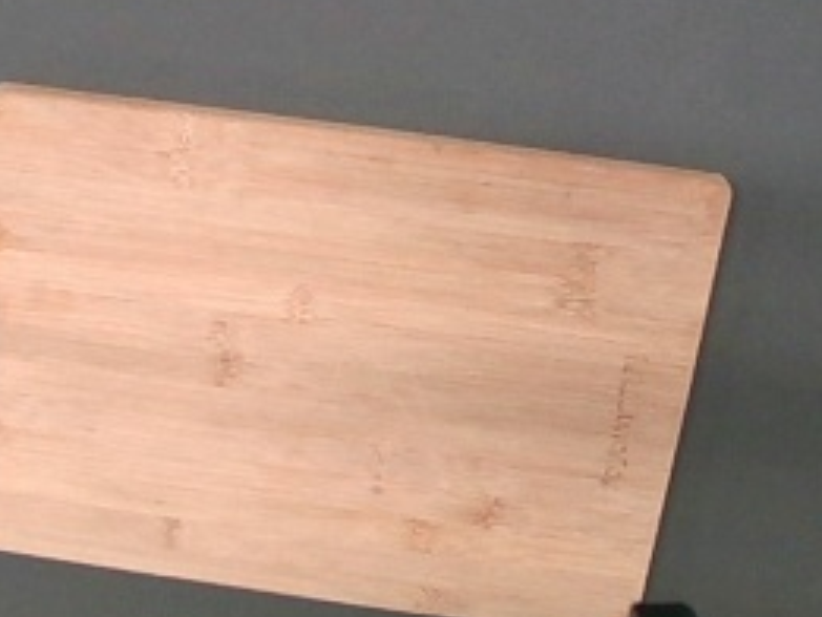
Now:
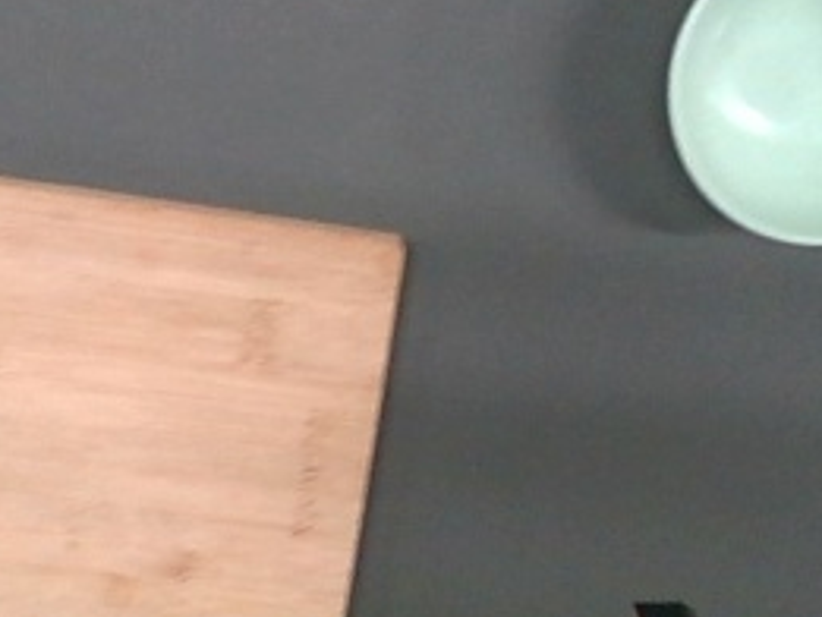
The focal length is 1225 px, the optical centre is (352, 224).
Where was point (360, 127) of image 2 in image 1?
[689, 63]
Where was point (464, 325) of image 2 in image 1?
[789, 269]
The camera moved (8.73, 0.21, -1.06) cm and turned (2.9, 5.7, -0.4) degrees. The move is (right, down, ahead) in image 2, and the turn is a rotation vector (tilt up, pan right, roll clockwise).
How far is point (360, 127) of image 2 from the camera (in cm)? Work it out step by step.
Same point in image 1: (689, 63)
Lens distortion: small
With the camera's turn undone = (689, 63) rotated by (-2.9, -5.7, 0.4) degrees = (560, 130)
Disparity in x = 560 − 360 = 200 px
Pixels from centre = 560 − 352 = 208 px
Depth = (focal length × move right − pixels from centre × move ahead) ÷ disparity = (1225 × 8.73 − 208 × (-1.06)) ÷ 200 = (10694.25 − (-220.48)) ÷ 200 = 10914.73 ÷ 200 = 54.6 cm
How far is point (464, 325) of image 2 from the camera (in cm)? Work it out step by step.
Same point in image 1: (789, 269)
Lens distortion: small
With the camera's turn undone = (789, 269) rotated by (-2.9, -5.7, 0.4) degrees = (656, 332)
Disparity in x = 656 − 464 = 192 px
Pixels from centre = 656 − 352 = 304 px
Depth = (focal length × move right − pixels from centre × move ahead) ÷ disparity = (1225 × 8.73 − 304 × (-1.06)) ÷ 192 = (10694.25 − (-322.24)) ÷ 192 = 11016.49 ÷ 192 = 57.4 cm
